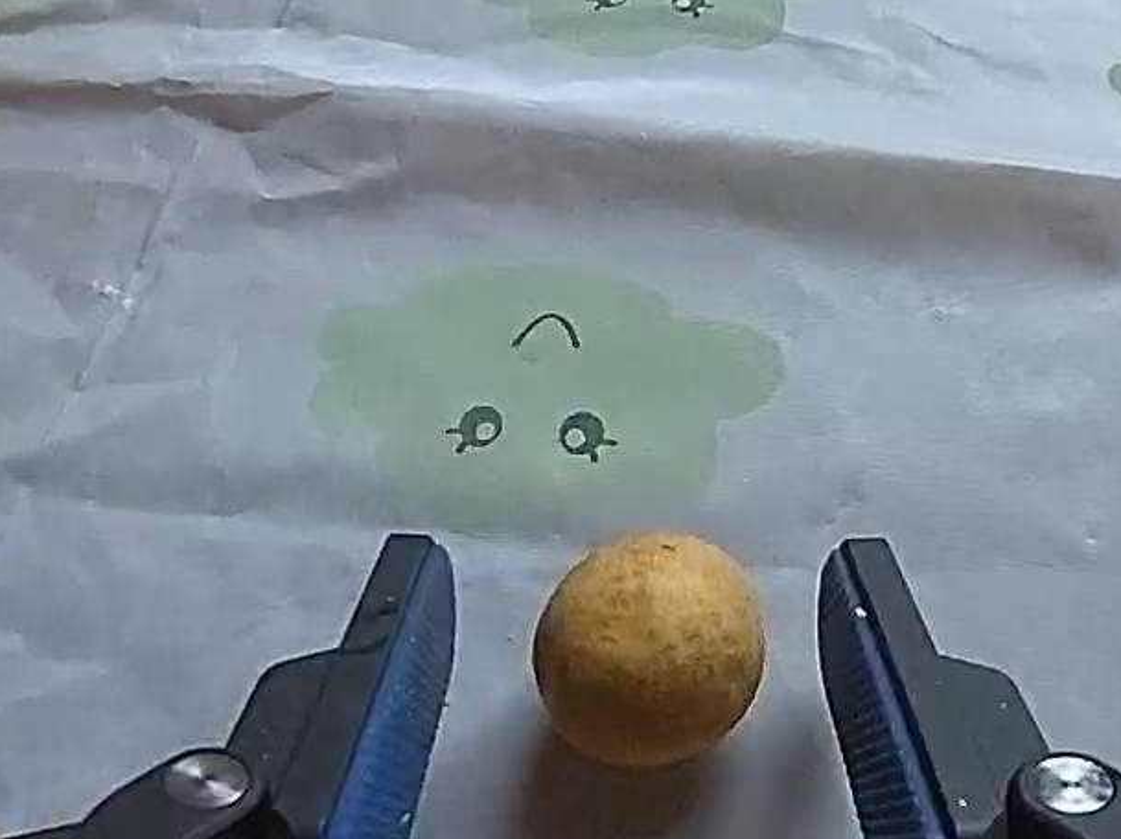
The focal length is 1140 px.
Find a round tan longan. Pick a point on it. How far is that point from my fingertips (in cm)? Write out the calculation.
Where the fingertips would meet: pixel (640, 580), depth ≈ 12.9 cm
Round tan longan: pixel (645, 657), depth ≈ 11.3 cm
Ahead = object depth - fingertip depth = 11.3 - 12.9 = -1.6 cm
Right of the fingertips ≈ 0.0 cm
Down from the fingertips ≈ 0.4 cm
Total distance = √(ahead² + right² + down²) = √((-1.6)² + 0.0² + 0.4²) = 1.6 cm
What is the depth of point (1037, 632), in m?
0.128
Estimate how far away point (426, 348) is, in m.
0.166
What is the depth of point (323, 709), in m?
0.085
